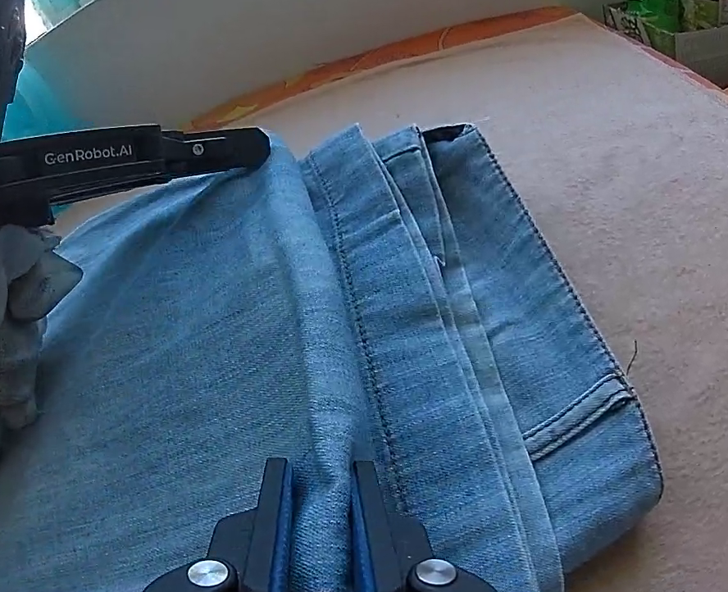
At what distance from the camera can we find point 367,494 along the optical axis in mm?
101

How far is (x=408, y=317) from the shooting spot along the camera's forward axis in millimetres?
175

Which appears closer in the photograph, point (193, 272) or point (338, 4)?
point (193, 272)

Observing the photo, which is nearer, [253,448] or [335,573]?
[335,573]

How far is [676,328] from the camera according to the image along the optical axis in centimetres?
17.4

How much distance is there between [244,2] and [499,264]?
1.404 ft

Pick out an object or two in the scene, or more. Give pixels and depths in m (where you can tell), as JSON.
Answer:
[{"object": "cardboard box", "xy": [710, 38]}, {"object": "pink-blanketed desk", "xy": [718, 321], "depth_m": 0.169}]

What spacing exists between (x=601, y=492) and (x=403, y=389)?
0.070 m

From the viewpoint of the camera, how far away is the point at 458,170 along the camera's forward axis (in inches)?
8.50

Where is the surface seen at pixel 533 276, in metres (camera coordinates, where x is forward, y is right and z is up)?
(0.184, 0.064, 0.008)

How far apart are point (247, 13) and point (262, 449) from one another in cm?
48.3

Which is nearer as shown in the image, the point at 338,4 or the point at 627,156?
the point at 627,156

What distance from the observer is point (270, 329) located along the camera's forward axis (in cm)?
16.0

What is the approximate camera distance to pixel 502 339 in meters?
0.172

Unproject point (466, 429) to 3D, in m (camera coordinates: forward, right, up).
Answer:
(0.145, 0.031, -0.039)

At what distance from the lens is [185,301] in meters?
0.188

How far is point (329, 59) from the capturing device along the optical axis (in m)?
0.516

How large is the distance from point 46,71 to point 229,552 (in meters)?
0.580
